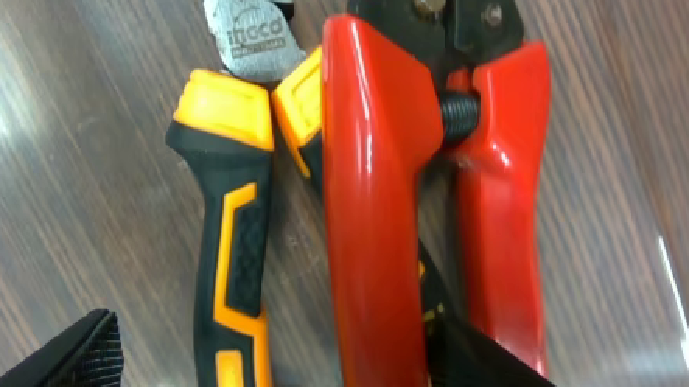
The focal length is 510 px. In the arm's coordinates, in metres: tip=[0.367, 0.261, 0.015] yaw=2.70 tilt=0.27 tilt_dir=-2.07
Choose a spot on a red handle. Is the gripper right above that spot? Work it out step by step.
Red handle: pixel (496, 156)
Going straight down, the gripper lands at: (275, 317)
Error right in the image ≈ 0.041 m
Error up in the image ≈ 0.034 m
Image right, in the arm's axes = (cos(yaw), sin(yaw)) = (cos(2.70), sin(2.70)) = (-0.904, 0.427)
Image up, in the arm's axes = (-sin(yaw), cos(yaw)) = (-0.427, -0.904)
Move = error right · image right + error up · image up = 0.041 · (-0.904, 0.427) + 0.034 · (-0.427, -0.904) = (-0.052, -0.013) m
Goal = tip + move = (0.367, 0.261) + (-0.052, -0.013) = (0.315, 0.248) m
Distance to move = √((-0.052)² + (-0.013)²) = 0.054 m
Lined up (within 0.02 m)? 0.054 ≥ 0.02, so no
